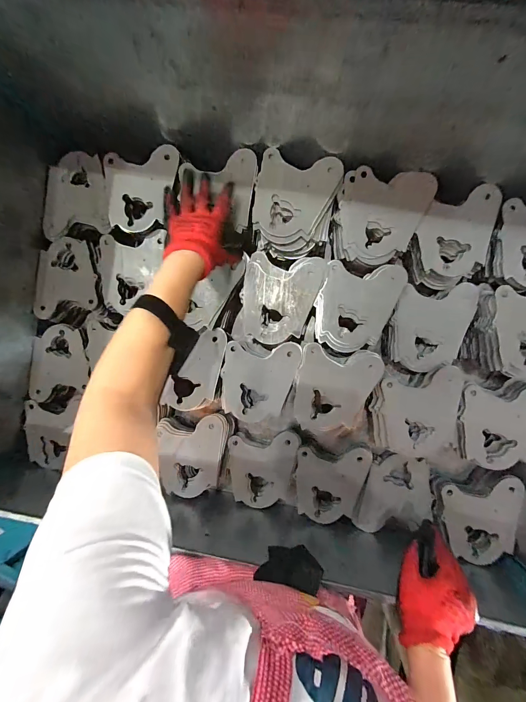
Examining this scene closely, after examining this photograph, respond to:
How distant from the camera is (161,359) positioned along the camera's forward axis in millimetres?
343

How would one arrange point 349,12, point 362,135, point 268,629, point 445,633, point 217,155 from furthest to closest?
point 217,155, point 362,135, point 445,633, point 349,12, point 268,629

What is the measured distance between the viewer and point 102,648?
136mm

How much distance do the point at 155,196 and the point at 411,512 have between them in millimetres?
729

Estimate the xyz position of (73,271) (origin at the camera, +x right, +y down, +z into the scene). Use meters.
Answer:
(-0.356, -0.150, 0.577)

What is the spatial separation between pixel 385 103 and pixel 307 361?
0.365 meters

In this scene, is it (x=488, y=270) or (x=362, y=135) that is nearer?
(x=362, y=135)

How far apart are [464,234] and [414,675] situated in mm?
605

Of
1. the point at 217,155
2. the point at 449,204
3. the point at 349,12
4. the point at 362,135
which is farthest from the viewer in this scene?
the point at 217,155

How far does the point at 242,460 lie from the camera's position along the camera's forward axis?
23.15 inches

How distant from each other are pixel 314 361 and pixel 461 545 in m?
0.408

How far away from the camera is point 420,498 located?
0.564 m

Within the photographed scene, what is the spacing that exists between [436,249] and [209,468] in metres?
0.550

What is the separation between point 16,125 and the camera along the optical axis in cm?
50.0

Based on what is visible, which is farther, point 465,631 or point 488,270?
point 488,270

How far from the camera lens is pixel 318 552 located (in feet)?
1.857

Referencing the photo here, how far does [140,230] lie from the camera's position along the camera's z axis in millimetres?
546

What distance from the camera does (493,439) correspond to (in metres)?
0.527

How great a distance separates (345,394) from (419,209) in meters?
0.325

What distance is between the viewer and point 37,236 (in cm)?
57.1

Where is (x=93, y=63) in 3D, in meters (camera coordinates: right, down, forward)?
(-0.246, -0.416, 0.445)

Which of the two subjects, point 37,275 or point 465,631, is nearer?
point 465,631

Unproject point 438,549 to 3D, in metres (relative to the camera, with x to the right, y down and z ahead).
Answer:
(0.235, 0.267, 0.412)
